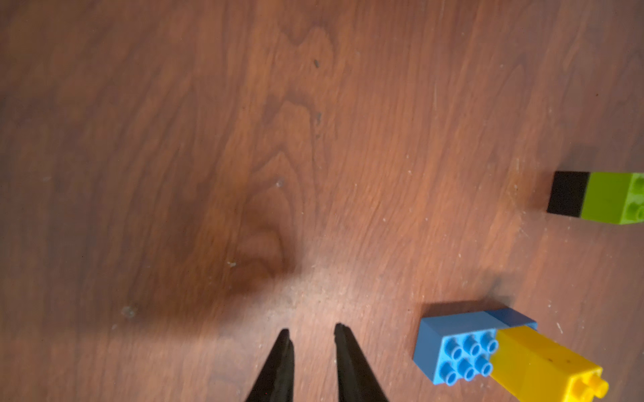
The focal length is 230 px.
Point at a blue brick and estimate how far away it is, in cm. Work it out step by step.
Pixel: (457, 344)
Edges: (414, 354), (497, 345)
Size in pixels = √((497 − 414)² + (354 − 345)²) = 83 px
Actual size ≈ 5.4 cm
Distance = focal length × actual size / size in pixels = 230 × 5.4 / 83 = 15.0 cm
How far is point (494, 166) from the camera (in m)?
0.15
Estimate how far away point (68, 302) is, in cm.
9.0
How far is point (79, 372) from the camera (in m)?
0.10
